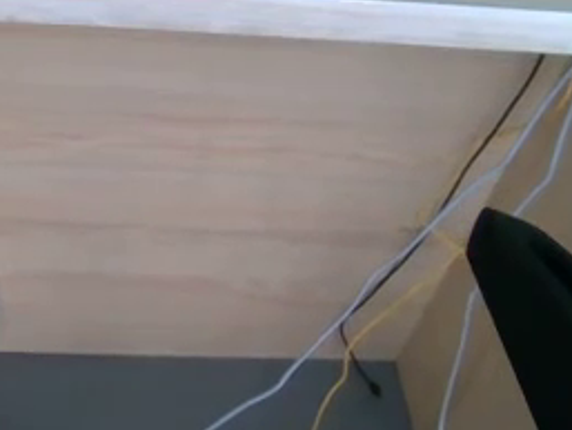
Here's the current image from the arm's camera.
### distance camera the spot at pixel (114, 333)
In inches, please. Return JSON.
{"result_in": 46.5}

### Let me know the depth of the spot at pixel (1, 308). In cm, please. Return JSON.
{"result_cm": 108.5}

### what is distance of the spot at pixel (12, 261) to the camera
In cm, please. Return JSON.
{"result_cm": 102.6}

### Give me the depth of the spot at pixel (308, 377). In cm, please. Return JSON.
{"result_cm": 125.5}

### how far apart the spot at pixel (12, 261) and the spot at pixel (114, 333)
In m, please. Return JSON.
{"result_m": 0.233}

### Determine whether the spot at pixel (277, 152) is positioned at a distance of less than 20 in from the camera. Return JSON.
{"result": false}

